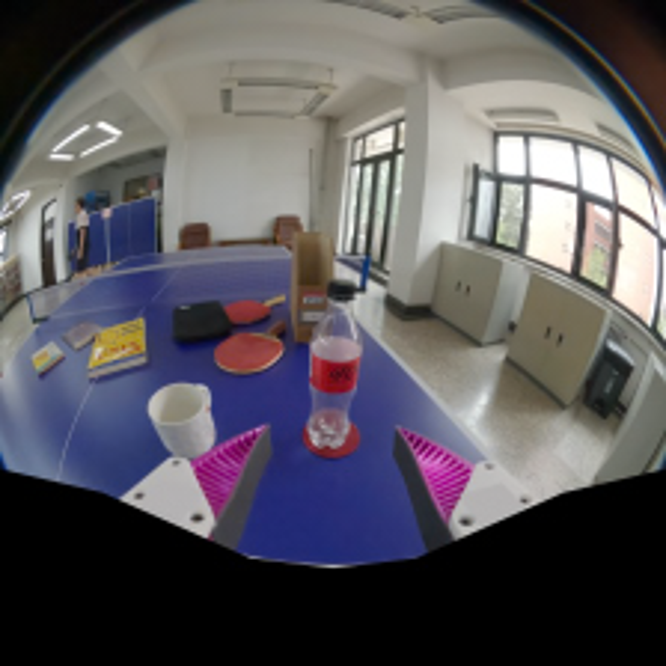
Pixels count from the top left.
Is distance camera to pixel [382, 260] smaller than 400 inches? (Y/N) Y
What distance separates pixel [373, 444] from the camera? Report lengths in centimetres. 38.0 centimetres
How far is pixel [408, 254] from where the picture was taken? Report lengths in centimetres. 282.4 centimetres
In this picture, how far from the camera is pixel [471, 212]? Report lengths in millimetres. 2848 millimetres
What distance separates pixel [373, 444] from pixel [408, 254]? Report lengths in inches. 109.8 inches
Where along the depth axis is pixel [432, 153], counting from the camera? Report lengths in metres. 2.196 metres
